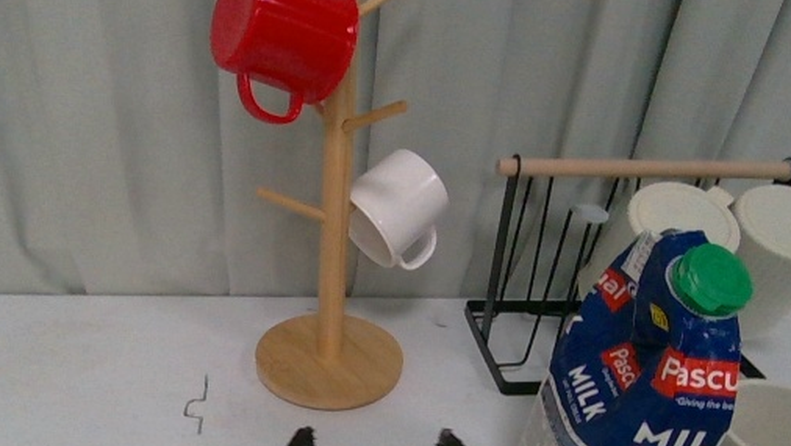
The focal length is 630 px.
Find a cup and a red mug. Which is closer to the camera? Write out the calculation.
Cup: at (397, 199), depth ≈ 46.5 cm
Red mug: at (283, 33), depth ≈ 35.5 cm
Comparison: 35.5 < 46.5
Closer: red mug
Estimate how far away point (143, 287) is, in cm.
62.5
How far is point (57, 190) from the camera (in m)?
0.548
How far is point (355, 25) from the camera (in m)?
0.373
